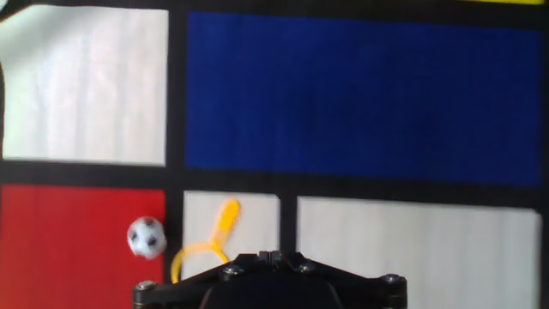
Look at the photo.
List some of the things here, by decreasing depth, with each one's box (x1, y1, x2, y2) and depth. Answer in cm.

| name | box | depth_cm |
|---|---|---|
| yellow plastic ring wand | [171, 200, 240, 283] | 37.0 |
| small soccer ball | [127, 217, 166, 260] | 34.6 |

